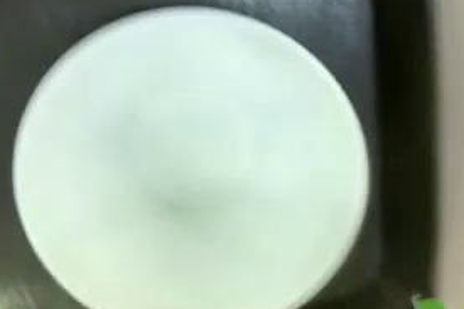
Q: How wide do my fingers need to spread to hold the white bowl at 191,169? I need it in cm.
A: 11.4 cm.
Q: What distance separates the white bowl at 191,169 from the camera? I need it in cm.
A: 19.5 cm.
